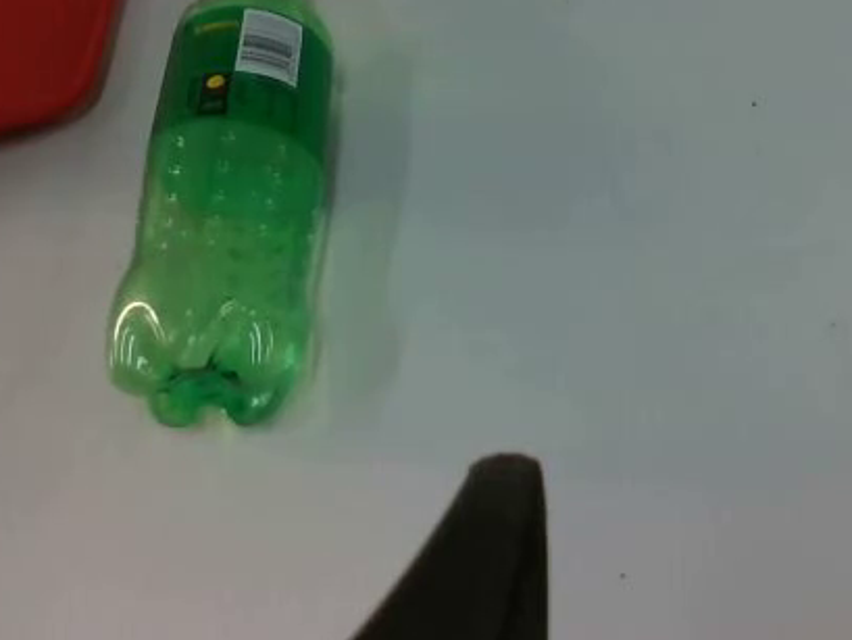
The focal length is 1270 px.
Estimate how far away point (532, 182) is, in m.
0.511
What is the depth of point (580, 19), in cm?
57.1
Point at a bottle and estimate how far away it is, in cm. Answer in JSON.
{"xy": [211, 311], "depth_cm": 42.0}
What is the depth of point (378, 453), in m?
0.436
